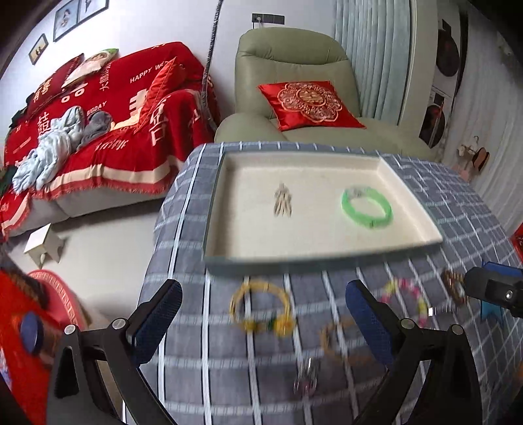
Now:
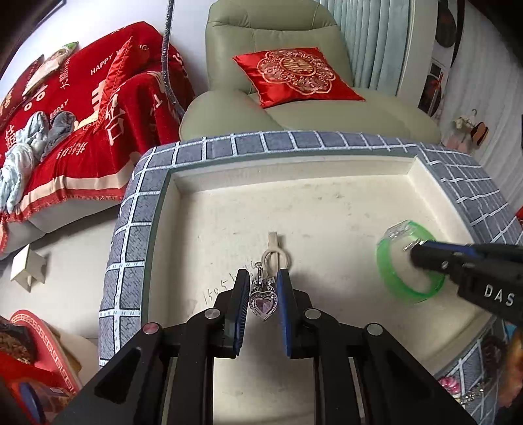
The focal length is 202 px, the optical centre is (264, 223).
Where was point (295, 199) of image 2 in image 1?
[296, 176]
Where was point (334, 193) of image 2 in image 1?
[322, 177]
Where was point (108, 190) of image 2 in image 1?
[142, 184]
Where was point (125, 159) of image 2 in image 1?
[163, 159]
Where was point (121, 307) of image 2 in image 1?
[184, 217]
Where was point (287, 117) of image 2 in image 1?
[299, 139]
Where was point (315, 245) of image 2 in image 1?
[305, 195]
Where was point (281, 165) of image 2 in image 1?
[289, 157]
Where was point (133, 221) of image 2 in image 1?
[195, 179]
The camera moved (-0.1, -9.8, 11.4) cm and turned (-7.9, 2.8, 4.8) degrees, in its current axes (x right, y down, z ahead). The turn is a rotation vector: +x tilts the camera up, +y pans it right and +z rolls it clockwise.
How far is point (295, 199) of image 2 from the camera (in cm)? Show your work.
In image 1: (296, 176)
Lens distortion: small
With the camera's turn undone = (296, 176) rotated by (7.9, -2.8, -4.8) degrees = (282, 144)
Shift in y = 144 − 199 = -55 px
Pixels from centre = 144 − 223 = -79 px
Depth = (focal length × move down − pixels from centre × move ahead) / shift = (202 × (-9.8) − (-79) × 11.4) / (-55) = (-1979.6 − (-900.6)) / (-55) = -1079 / (-55) = 19.6 cm
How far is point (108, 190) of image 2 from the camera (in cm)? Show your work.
In image 1: (142, 184)
Lens distortion: too large to triangulate
Depth ≈ 59.3 cm
